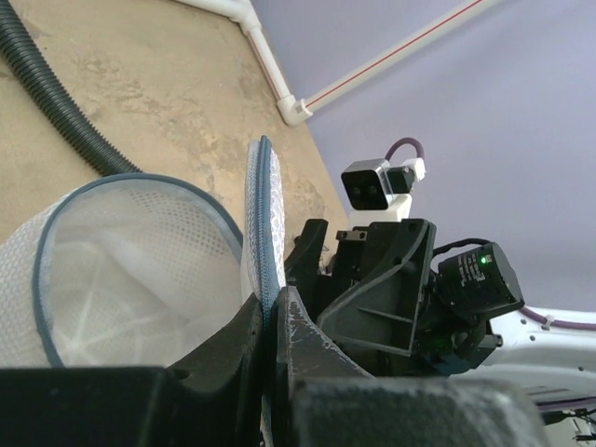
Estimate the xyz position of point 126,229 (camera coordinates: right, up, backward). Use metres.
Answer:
(-0.100, -0.004, -0.232)

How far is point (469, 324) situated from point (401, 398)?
1.242ft

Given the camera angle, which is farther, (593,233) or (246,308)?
(593,233)

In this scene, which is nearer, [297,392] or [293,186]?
[297,392]

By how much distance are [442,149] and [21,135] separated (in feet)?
2.053

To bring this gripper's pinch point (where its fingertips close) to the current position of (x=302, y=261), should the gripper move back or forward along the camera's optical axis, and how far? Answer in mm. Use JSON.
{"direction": "forward", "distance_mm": 197}

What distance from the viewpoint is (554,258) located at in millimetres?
670

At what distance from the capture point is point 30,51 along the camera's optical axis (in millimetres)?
314

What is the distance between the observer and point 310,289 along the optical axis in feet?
1.141

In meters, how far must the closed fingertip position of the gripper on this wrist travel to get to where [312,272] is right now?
0.205

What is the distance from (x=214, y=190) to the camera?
483mm

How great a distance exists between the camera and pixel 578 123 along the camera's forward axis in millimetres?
617

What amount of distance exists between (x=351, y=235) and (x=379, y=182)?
5.4 centimetres

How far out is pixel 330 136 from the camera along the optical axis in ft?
2.626

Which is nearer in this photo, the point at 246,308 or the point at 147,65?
the point at 246,308

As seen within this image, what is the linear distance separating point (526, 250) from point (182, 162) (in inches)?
23.14

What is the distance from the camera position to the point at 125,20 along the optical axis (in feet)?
1.498

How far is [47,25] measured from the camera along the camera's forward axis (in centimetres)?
36.7

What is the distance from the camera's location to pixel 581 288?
66.1cm

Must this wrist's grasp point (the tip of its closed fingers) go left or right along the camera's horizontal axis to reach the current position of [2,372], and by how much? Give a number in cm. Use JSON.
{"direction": "left", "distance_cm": 1.7}

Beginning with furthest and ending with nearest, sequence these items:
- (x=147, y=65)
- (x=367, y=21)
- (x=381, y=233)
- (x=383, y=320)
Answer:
(x=367, y=21) → (x=147, y=65) → (x=381, y=233) → (x=383, y=320)

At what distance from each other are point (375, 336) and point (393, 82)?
0.580 metres

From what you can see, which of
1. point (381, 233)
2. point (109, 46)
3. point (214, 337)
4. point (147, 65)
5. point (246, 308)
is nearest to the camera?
point (214, 337)

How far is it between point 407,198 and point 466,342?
15.5 centimetres

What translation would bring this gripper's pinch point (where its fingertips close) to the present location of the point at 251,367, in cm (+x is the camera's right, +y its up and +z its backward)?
(-0.1, -0.1, 7.1)

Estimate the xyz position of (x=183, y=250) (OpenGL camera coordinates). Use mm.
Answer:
(-69, -17, -243)

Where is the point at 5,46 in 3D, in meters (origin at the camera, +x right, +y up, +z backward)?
(-0.227, 0.137, -0.307)
